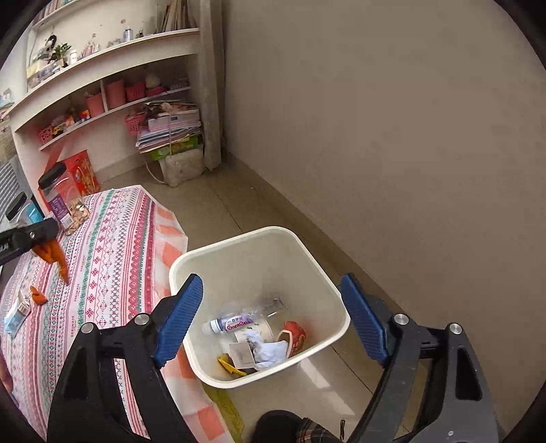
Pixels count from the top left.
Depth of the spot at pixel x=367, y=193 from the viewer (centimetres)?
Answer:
44.4 centimetres.
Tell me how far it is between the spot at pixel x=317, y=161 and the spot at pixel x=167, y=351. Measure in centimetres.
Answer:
55.6 centimetres.
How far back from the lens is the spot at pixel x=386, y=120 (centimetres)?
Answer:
33.2 centimetres.
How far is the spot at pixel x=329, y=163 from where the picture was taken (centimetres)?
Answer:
51.3 centimetres.
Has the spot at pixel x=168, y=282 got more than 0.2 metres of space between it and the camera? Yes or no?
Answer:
Yes.
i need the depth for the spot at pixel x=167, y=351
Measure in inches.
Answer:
2.4 inches.
